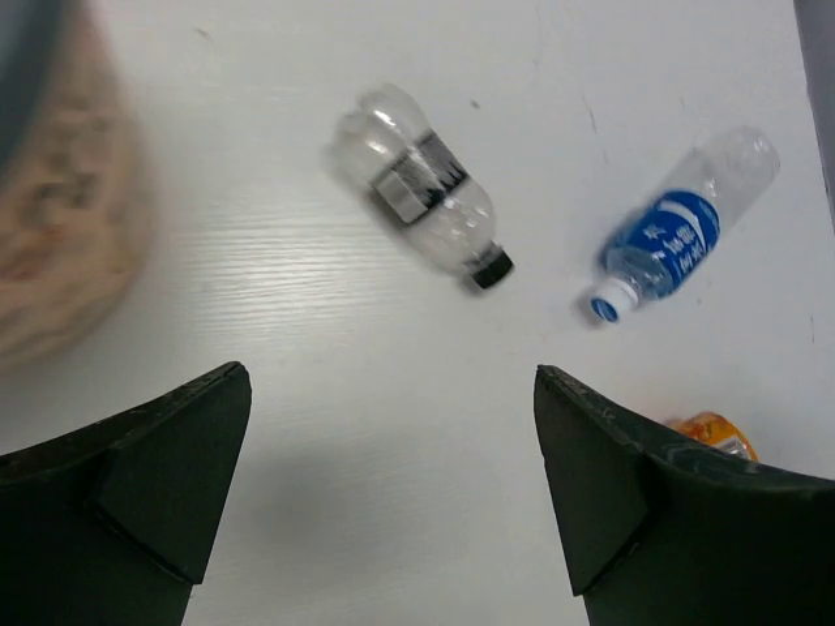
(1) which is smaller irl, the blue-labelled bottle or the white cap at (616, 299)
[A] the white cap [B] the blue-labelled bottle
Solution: [A] the white cap
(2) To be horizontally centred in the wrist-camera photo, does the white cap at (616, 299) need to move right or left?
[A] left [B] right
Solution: [A] left
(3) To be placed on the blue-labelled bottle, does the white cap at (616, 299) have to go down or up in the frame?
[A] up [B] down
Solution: [A] up
